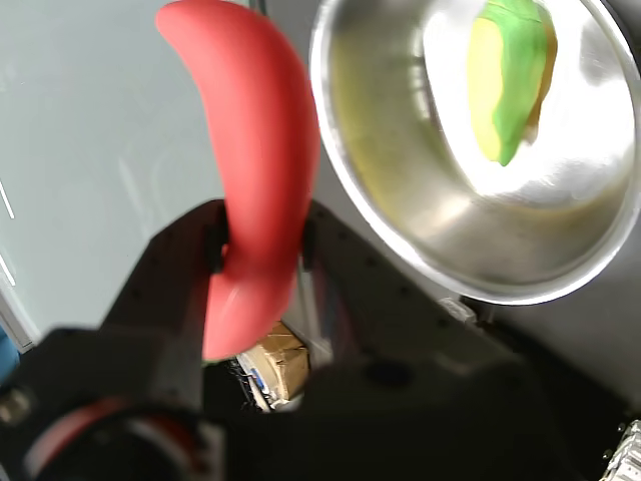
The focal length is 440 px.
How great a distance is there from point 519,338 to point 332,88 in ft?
0.90

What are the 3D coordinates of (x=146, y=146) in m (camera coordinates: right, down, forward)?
(-0.179, -0.106, 0.438)

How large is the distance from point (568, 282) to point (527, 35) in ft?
0.45

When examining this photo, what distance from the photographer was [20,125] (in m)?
0.37

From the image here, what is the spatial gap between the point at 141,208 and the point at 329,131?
264 millimetres

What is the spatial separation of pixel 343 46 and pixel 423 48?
6.8 centimetres

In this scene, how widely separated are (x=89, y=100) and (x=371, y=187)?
1.043 ft

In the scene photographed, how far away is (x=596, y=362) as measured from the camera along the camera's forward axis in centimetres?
28.6

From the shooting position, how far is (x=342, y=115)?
0.936 feet

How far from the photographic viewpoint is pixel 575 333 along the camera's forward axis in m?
0.30

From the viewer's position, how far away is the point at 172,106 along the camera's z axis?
439 millimetres

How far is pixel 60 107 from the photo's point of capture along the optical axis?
382mm

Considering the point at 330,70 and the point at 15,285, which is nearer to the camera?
the point at 330,70

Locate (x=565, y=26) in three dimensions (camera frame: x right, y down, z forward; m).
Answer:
(0.155, -0.132, 0.192)

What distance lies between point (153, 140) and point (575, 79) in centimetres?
40.9

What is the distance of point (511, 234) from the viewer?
26.6 cm

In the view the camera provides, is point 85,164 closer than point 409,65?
No

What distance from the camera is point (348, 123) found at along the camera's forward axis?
0.947 ft

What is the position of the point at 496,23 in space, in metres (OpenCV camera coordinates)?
(0.105, -0.125, 0.198)

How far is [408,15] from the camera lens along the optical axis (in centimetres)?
26.0

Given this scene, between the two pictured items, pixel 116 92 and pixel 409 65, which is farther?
pixel 116 92
